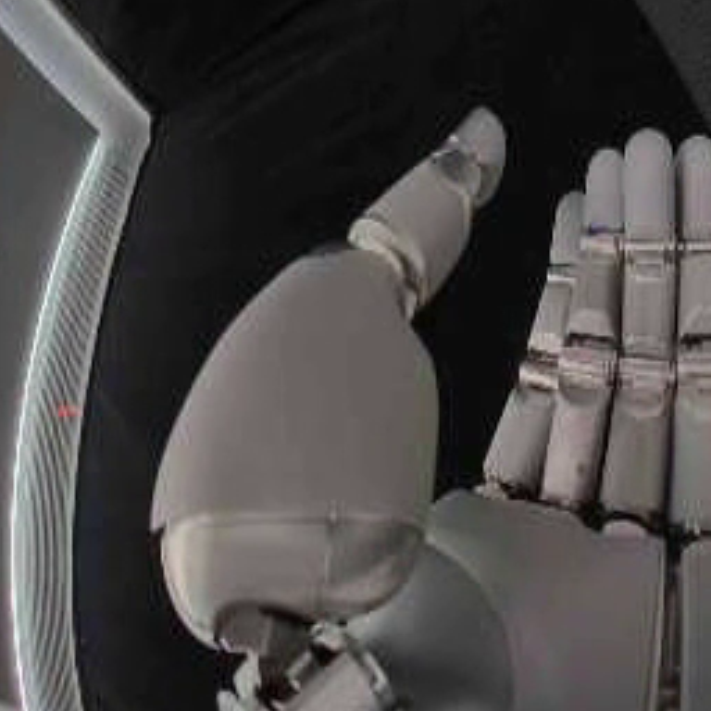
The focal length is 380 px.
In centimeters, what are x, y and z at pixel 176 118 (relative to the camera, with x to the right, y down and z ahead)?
(-88.6, -82.7, 157.1)

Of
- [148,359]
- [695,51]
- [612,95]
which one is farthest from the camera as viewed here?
[148,359]

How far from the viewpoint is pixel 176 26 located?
4.377ft

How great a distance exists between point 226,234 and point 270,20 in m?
0.804

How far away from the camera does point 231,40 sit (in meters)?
1.376

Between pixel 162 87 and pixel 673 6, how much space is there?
204.3 cm

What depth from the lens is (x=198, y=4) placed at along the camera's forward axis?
1250 millimetres

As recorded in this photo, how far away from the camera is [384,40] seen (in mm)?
912

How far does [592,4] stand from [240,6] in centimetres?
131.2

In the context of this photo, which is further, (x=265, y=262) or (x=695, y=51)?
(x=265, y=262)

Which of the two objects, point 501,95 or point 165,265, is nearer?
point 501,95

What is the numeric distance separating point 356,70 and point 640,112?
748 mm

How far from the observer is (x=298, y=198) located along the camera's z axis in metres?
0.937

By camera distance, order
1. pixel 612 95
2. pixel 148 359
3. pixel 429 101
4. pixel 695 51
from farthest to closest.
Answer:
pixel 148 359 > pixel 429 101 > pixel 612 95 > pixel 695 51

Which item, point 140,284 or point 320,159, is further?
point 140,284

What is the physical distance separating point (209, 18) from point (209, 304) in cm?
102.3

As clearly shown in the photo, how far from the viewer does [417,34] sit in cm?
84.7

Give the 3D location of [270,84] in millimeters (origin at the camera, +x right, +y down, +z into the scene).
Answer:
(-327, -716, 1167)

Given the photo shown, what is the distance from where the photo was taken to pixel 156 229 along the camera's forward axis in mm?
1377

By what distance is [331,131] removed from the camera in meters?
0.929

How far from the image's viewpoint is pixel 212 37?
1375mm

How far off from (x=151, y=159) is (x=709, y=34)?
78.31 inches

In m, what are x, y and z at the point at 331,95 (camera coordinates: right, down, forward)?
(-0.091, -0.572, 0.969)
